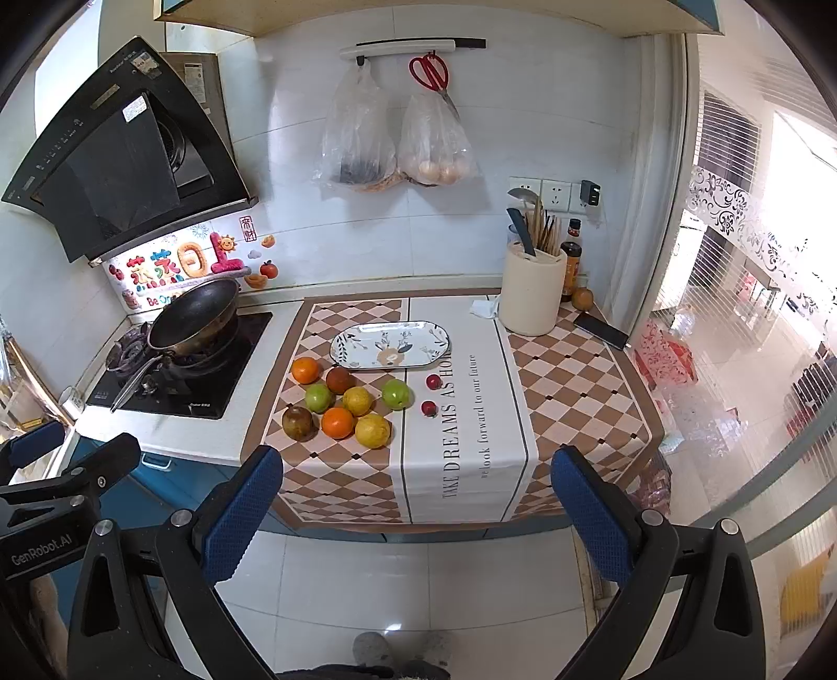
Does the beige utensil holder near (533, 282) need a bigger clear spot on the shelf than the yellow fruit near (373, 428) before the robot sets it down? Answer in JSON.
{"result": "yes"}
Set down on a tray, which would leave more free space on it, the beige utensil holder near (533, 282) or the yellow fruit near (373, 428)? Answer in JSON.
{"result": "the yellow fruit"}
